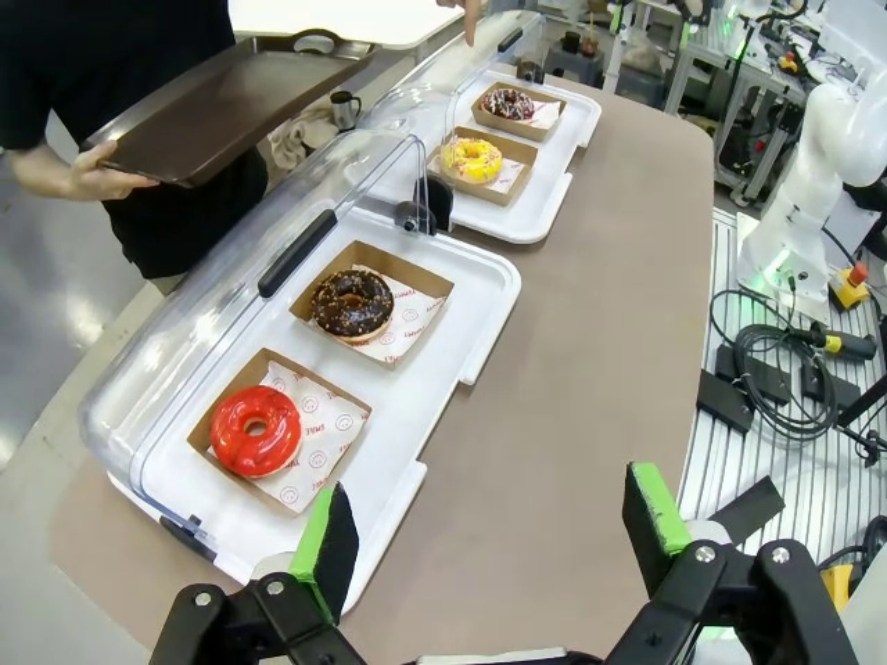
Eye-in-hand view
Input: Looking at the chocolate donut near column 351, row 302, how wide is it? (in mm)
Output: Best guess: 94 millimeters.
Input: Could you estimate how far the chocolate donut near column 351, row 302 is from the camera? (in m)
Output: The depth is 0.577 meters.
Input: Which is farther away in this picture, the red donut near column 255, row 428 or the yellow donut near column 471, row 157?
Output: The yellow donut, it's more distant.
